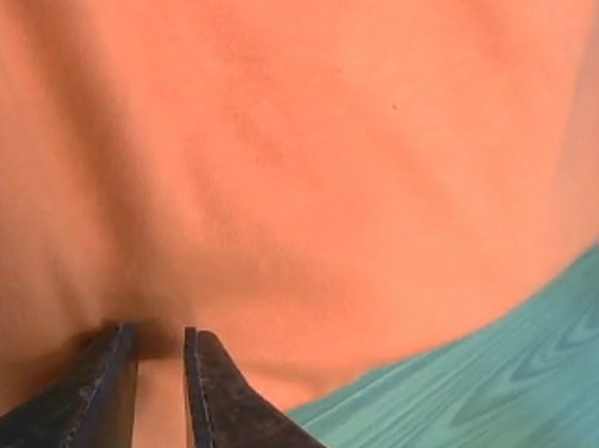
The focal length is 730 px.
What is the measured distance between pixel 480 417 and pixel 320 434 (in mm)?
95

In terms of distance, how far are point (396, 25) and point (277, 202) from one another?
0.048 meters

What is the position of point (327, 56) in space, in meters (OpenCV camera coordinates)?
(0.005, -0.035, 0.158)

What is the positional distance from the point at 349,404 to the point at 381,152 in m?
0.084

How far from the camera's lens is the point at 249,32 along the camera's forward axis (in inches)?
5.63

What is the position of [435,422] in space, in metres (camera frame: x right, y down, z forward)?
(0.047, 0.070, 0.263)

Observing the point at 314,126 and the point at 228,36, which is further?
the point at 314,126

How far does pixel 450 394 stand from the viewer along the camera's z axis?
264 mm

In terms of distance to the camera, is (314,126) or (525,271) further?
(525,271)

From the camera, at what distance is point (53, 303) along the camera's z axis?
0.128 m

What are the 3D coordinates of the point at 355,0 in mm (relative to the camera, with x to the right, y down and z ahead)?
(11, -46, 158)

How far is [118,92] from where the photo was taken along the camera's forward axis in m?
0.123

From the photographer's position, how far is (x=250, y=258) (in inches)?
6.12

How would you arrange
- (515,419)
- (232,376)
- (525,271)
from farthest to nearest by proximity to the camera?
(515,419)
(525,271)
(232,376)

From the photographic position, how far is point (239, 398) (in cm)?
10.1

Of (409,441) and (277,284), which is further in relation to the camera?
(409,441)

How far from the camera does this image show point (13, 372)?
0.419 feet

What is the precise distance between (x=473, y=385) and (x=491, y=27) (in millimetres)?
136

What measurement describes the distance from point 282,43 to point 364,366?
0.300 ft

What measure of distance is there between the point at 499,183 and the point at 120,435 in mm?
136

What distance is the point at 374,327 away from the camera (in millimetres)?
193

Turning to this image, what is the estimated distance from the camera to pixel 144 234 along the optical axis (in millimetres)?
136

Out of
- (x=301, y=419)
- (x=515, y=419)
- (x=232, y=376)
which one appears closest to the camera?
(x=232, y=376)
